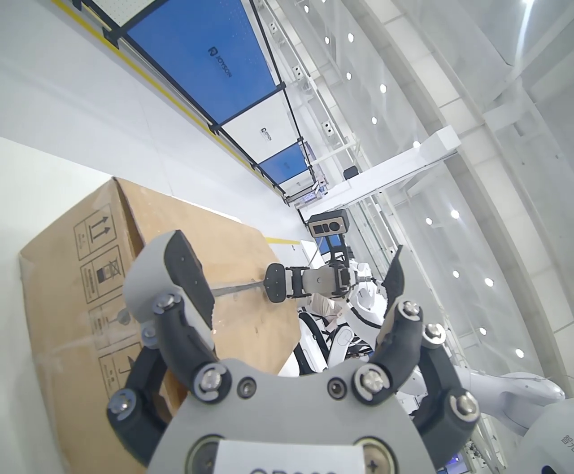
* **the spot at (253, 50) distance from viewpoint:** 2.09 m
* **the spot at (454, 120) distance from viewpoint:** 5.45 m
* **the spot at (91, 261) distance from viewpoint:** 0.17 m
